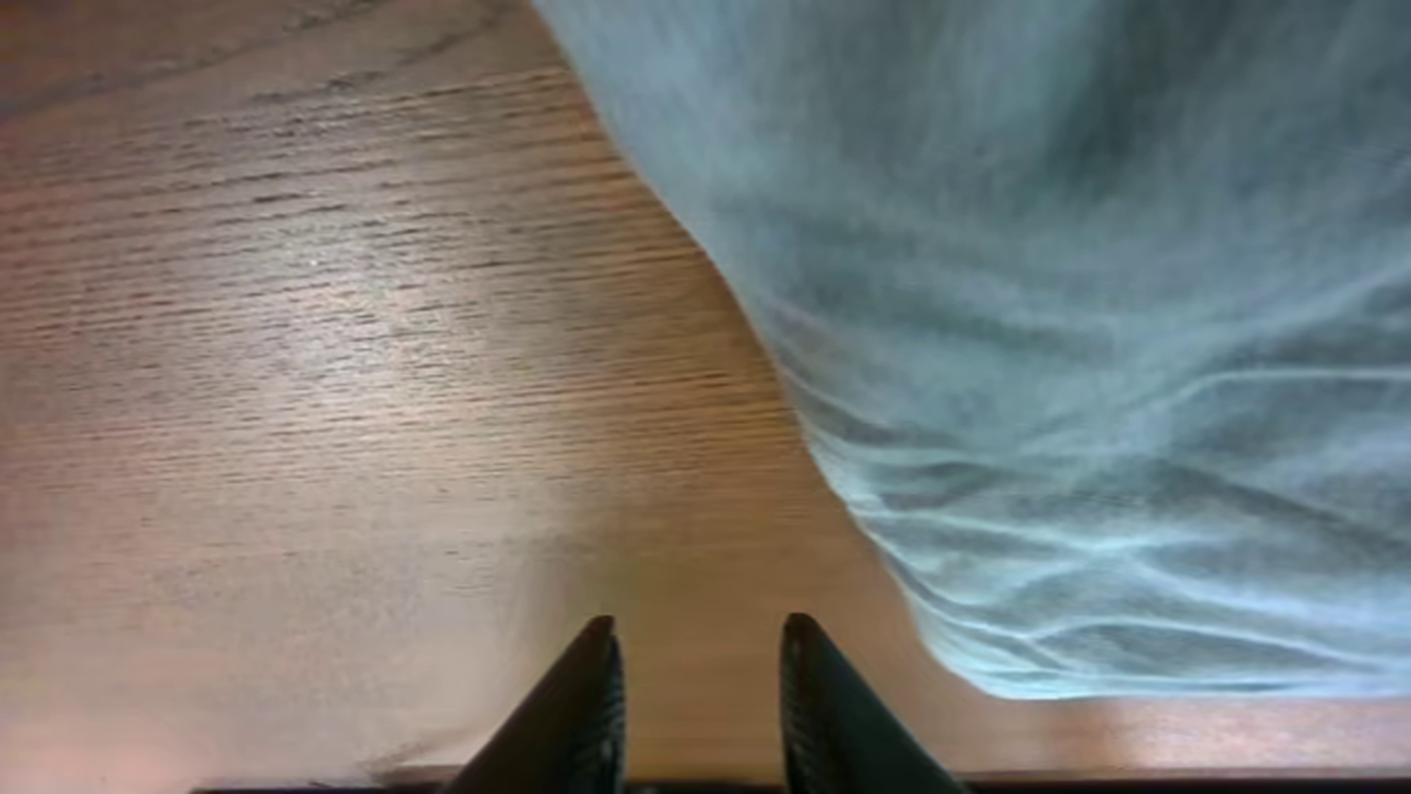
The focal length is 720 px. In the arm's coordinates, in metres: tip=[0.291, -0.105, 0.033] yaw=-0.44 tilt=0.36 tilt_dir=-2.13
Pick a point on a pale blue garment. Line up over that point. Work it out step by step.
Pale blue garment: at (1046, 206)
Where the gripper would land: (715, 408)
Gap right in the picture ≈ 0.039 m
Gap up in the picture ≈ 0.046 m
Picture right, in the arm's axes = (cos(yaw), sin(yaw)) = (cos(-0.44), sin(-0.44)) = (0.905, -0.426)
Picture up, in the arm's axes = (-sin(yaw), cos(yaw)) = (0.426, 0.905)
Move = gap right · picture right + gap up · picture up = 0.039 · (0.905, -0.426) + 0.046 · (0.426, 0.905) = (0.055, 0.025) m
Target = tip + move = (0.291, -0.105) + (0.055, 0.025) = (0.346, -0.080) m
Length of the move = √(0.055² + 0.025²) = 0.060 m
Lined up before the move (within 0.02 m)? 0.060 ≥ 0.02, so no
